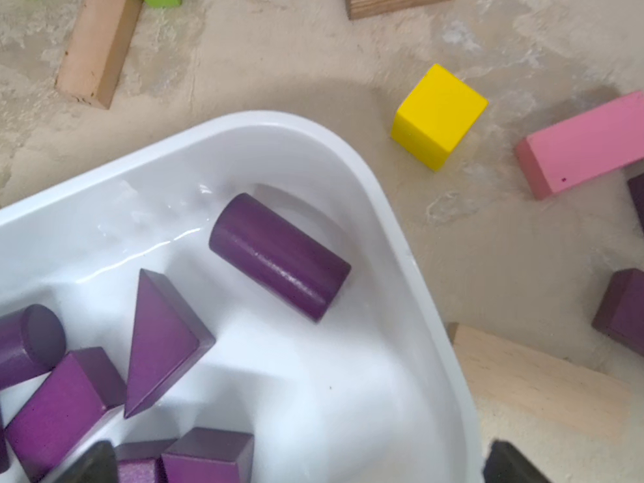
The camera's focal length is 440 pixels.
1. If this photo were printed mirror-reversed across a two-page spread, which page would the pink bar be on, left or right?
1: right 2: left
2
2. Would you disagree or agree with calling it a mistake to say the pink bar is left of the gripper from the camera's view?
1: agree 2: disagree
1
